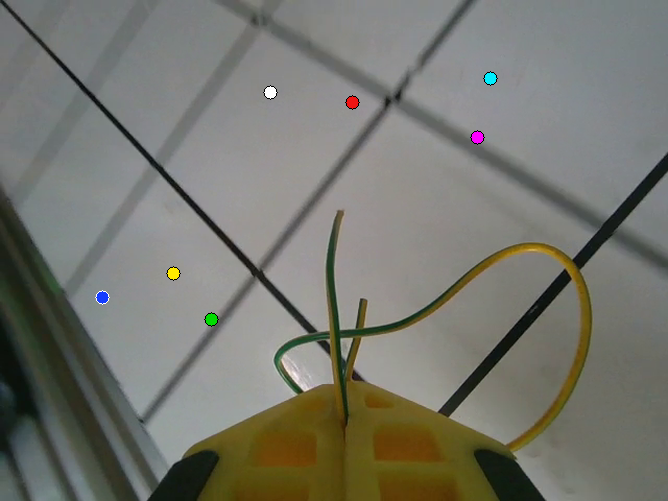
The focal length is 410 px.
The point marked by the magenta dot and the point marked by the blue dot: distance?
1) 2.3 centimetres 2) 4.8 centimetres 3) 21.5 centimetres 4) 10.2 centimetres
3
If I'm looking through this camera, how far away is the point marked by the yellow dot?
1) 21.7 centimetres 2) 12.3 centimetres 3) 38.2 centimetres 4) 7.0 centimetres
1
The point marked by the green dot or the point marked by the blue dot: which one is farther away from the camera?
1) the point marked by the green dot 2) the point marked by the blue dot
2
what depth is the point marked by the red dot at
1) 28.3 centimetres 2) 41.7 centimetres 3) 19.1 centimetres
3
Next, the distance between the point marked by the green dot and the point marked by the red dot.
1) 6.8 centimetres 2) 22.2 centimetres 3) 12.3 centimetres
3
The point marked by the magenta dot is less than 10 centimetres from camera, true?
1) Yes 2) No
2
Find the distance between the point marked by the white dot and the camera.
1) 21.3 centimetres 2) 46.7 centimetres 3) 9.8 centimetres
1
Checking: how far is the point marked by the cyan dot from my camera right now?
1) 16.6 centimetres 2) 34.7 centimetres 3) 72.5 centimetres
1
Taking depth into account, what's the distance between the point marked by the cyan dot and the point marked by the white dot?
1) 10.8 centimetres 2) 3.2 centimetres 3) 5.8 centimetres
1
